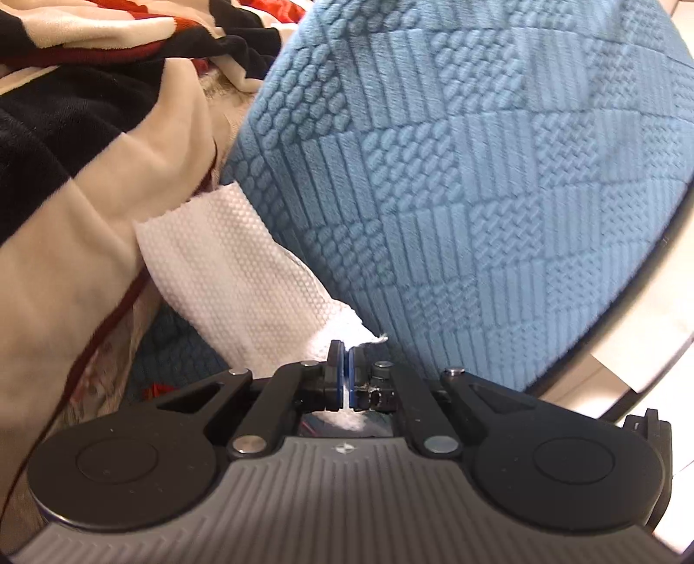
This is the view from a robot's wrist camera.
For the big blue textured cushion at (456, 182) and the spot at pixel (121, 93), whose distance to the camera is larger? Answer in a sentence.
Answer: Comparing the big blue textured cushion at (456, 182) with the spot at pixel (121, 93), the object at greater depth is the big blue textured cushion at (456, 182).
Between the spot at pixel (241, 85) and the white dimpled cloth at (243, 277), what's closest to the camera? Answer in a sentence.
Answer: From the camera's viewpoint, the closer of the spot at pixel (241, 85) and the white dimpled cloth at (243, 277) is the white dimpled cloth at (243, 277).
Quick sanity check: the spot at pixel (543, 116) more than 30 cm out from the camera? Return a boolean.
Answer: false
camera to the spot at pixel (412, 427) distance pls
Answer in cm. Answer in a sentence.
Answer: The estimated depth of the spot at pixel (412, 427) from the camera is 6.5 cm.
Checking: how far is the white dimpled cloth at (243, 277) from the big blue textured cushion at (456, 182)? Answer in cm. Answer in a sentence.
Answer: A straight line from the white dimpled cloth at (243, 277) to the big blue textured cushion at (456, 182) would be 14.9 cm long.
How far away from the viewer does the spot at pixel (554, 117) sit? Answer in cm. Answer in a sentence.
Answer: Looking through the camera, the spot at pixel (554, 117) is about 17.5 cm away.
